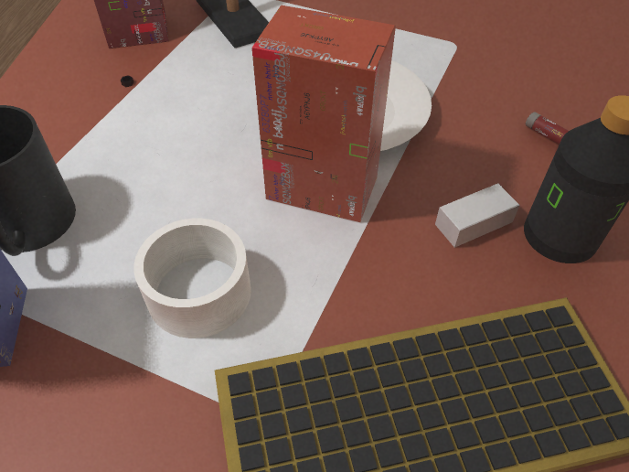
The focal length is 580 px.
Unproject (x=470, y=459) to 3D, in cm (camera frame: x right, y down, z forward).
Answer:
(10.9, 15.6, 40.2)

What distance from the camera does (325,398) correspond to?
0.430 m

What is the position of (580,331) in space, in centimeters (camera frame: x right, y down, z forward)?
(21.6, 7.8, 47.0)

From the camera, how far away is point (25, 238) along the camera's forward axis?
0.524 meters

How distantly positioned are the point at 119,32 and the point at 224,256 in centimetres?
38.3

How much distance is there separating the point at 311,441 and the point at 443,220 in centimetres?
24.2

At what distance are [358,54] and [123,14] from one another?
0.406 meters

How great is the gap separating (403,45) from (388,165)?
0.733 feet

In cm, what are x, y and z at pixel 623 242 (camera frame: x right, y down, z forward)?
(29.0, 0.7, 54.7)

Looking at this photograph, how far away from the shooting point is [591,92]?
690 mm

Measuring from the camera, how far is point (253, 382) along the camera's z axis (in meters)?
0.441

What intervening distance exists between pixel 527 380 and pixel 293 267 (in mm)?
217

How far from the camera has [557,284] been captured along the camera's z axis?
0.516m

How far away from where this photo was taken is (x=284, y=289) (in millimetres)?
512

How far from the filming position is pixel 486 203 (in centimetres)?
54.2

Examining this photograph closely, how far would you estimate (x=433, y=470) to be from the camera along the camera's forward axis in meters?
0.397

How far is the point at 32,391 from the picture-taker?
1.479 feet
